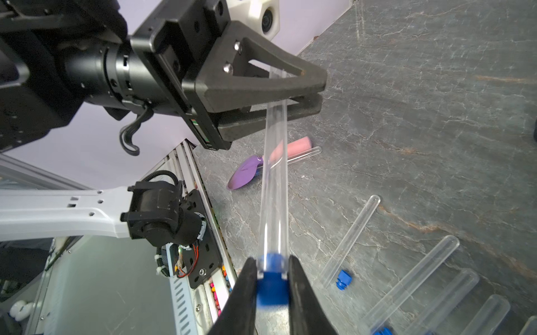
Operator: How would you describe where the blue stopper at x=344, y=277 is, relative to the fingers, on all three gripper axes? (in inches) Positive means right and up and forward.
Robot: +3.8, -5.9, +3.9
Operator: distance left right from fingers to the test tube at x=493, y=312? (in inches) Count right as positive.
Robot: +8.9
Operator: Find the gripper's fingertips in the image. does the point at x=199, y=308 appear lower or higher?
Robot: lower
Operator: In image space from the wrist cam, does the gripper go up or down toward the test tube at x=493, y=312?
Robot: down
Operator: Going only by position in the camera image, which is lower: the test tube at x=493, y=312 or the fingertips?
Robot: the test tube at x=493, y=312
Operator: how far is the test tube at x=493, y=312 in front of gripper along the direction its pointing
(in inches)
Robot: 1.8
